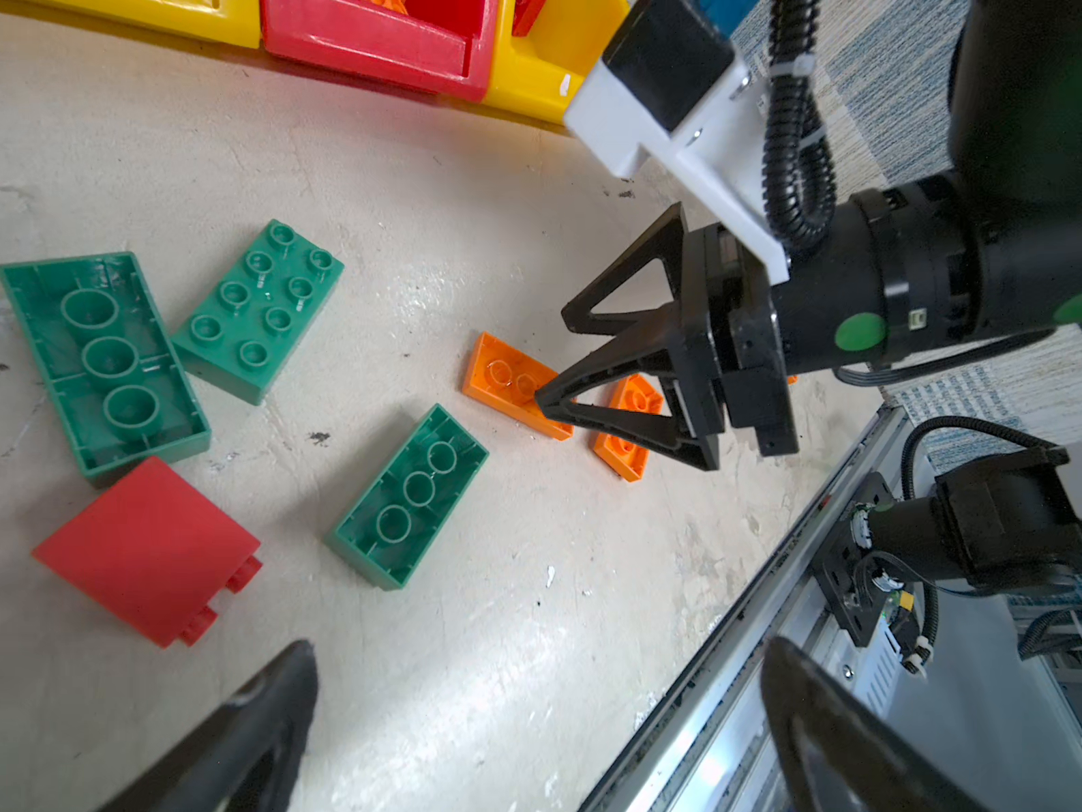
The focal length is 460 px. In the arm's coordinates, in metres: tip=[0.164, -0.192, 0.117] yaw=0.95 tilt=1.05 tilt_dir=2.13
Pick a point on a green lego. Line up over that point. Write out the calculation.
Green lego: at (384, 535)
Where the gripper would land: (376, 652)
Error right in the picture ~ -0.008 m
Error up in the picture ~ 0.037 m
Picture right, in the arm's axes = (cos(yaw), sin(yaw)) = (cos(0.95), sin(0.95)) = (0.582, 0.813)
Picture up, in the arm's axes = (-sin(yaw), cos(yaw)) = (-0.813, 0.582)
Move = error right * picture right + error up * picture up = -0.008 * (0.582, 0.813) + 0.037 * (-0.813, 0.582) = (-0.035, 0.015) m
Goal = tip + move = (0.164, -0.192) + (-0.035, 0.015) = (0.129, -0.177) m
Distance to move = sqrt((-0.035)**2 + 0.015**2) = 0.038 m
Lined up already (within 0.02 m)? 0.038 >= 0.02, so no
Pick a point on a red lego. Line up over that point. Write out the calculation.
Red lego: at (152, 550)
Where the gripper would land: (376, 652)
Error right in the picture ~ -0.074 m
Error up in the picture ~ 0.024 m
Picture right, in the arm's axes = (cos(yaw), sin(yaw)) = (cos(0.95), sin(0.95)) = (0.582, 0.813)
Picture up, in the arm's axes = (-sin(yaw), cos(yaw)) = (-0.813, 0.582)
Move = error right * picture right + error up * picture up = -0.074 * (0.582, 0.813) + 0.024 * (-0.813, 0.582) = (-0.063, -0.046) m
Goal = tip + move = (0.164, -0.192) + (-0.063, -0.046) = (0.101, -0.238) m
Distance to move = sqrt((-0.063)**2 + (-0.046)**2) = 0.078 m
Lined up already (within 0.02 m)? 0.078 >= 0.02, so no
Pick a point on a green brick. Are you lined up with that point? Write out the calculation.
Green brick: at (243, 331)
Where the gripper would land: (376, 652)
Error right in the picture ~ -0.070 m
Error up in the picture ~ 0.099 m
Picture right, in the arm's axes = (cos(yaw), sin(yaw)) = (cos(0.95), sin(0.95)) = (0.582, 0.813)
Picture up, in the arm's axes = (-sin(yaw), cos(yaw)) = (-0.813, 0.582)
Move = error right * picture right + error up * picture up = -0.070 * (0.582, 0.813) + 0.099 * (-0.813, 0.582) = (-0.121, 0.001) m
Goal = tip + move = (0.164, -0.192) + (-0.121, 0.001) = (0.043, -0.191) m
Distance to move = sqrt((-0.121)**2 + 0.001**2) = 0.121 m
Lined up (within 0.02 m)? 0.121 >= 0.02, so no
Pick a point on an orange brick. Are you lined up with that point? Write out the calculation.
Orange brick: at (506, 377)
Where the gripper would land: (376, 652)
Error right in the picture ~ 0.046 m
Error up in the picture ~ 0.119 m
Picture right, in the arm's axes = (cos(yaw), sin(yaw)) = (cos(0.95), sin(0.95)) = (0.582, 0.813)
Picture up, in the arm's axes = (-sin(yaw), cos(yaw)) = (-0.813, 0.582)
Move = error right * picture right + error up * picture up = 0.046 * (0.582, 0.813) + 0.119 * (-0.813, 0.582) = (-0.070, 0.107) m
Goal = tip + move = (0.164, -0.192) + (-0.070, 0.107) = (0.094, -0.085) m
Distance to move = sqrt((-0.070)**2 + 0.107**2) = 0.128 m
Lined up (within 0.02 m)? 0.128 >= 0.02, so no
